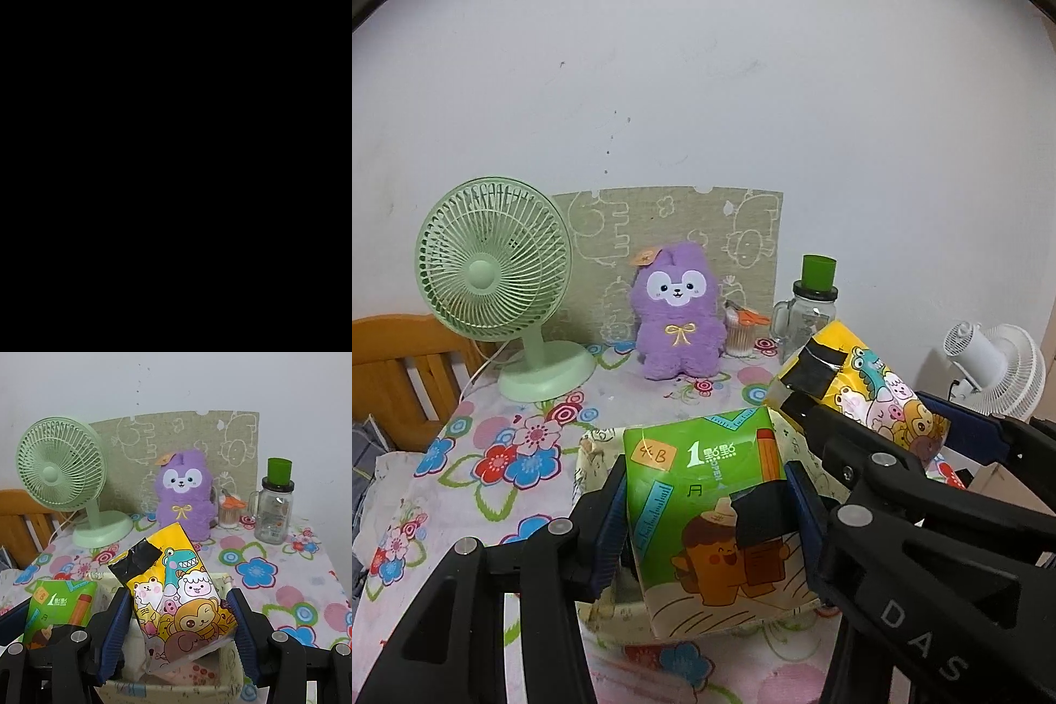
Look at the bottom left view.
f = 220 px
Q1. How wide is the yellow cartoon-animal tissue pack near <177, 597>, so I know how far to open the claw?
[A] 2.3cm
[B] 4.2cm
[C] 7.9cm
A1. B

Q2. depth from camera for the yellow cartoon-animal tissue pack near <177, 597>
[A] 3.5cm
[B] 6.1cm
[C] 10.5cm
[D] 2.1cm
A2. C

